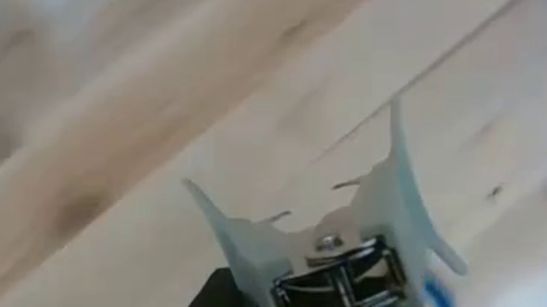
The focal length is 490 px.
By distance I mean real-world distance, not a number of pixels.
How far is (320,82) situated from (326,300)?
165 millimetres

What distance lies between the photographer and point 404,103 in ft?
0.82

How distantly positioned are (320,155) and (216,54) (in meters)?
0.07

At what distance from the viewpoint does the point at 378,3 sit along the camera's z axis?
0.789 ft

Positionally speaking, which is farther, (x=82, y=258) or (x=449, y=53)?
(x=449, y=53)

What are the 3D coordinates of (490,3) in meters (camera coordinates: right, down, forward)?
(0.103, -0.071, 0.260)

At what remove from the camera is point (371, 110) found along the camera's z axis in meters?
0.24

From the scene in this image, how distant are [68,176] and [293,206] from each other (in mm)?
104

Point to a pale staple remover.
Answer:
(326, 255)

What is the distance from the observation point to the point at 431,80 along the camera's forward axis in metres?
0.25

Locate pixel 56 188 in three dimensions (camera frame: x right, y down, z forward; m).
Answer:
(-0.093, 0.015, 0.198)

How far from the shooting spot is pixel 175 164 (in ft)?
0.70

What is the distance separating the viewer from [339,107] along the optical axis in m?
0.24

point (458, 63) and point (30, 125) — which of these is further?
point (458, 63)

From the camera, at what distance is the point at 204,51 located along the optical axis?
21.5cm

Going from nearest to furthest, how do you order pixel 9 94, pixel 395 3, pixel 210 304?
1. pixel 210 304
2. pixel 9 94
3. pixel 395 3

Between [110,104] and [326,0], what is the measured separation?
10.7cm

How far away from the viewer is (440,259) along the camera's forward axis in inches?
10.49
